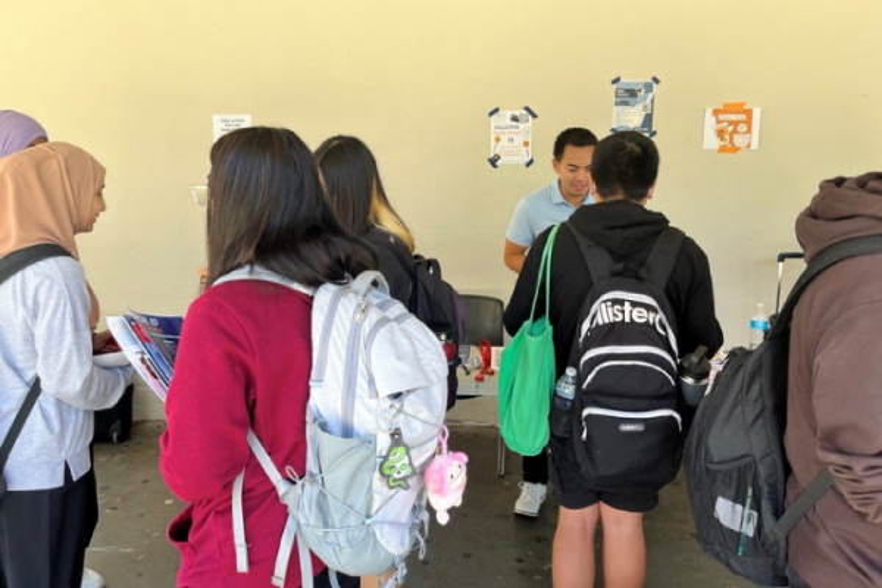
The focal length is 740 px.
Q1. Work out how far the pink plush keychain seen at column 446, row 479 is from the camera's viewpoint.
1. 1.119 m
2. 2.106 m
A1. 1

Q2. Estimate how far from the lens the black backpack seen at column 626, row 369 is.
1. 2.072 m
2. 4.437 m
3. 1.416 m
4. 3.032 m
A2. 3

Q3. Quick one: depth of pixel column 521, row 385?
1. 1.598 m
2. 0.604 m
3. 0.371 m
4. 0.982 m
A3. 1

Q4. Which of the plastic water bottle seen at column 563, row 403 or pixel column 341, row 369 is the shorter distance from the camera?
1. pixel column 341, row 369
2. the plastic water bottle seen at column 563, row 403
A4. 1

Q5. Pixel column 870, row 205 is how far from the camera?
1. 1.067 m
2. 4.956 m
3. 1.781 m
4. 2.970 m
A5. 1

